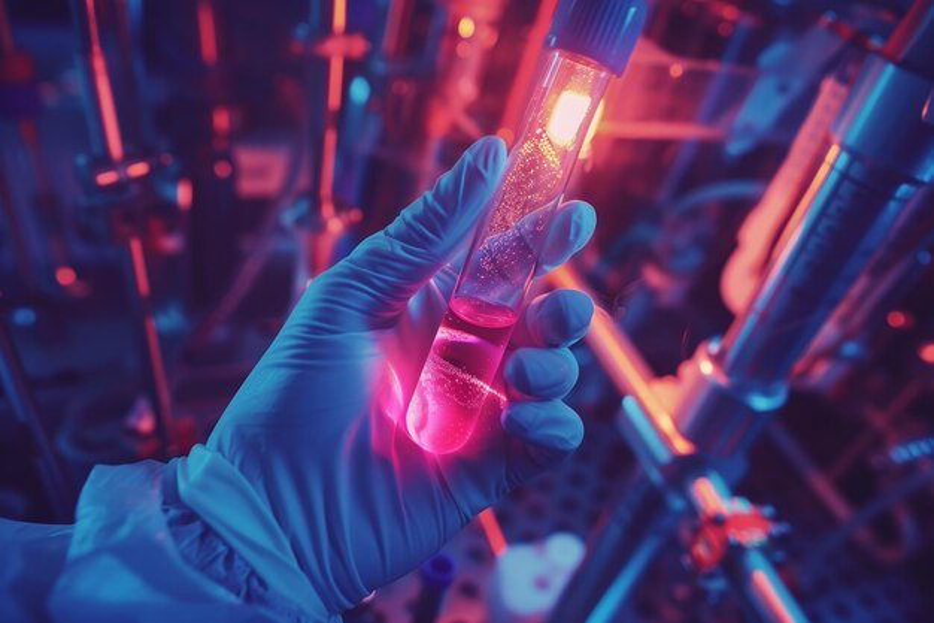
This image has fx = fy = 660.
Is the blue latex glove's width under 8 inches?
yes
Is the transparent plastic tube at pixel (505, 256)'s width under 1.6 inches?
yes
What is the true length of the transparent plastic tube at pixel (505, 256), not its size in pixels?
5 inches
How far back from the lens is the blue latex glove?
9 inches
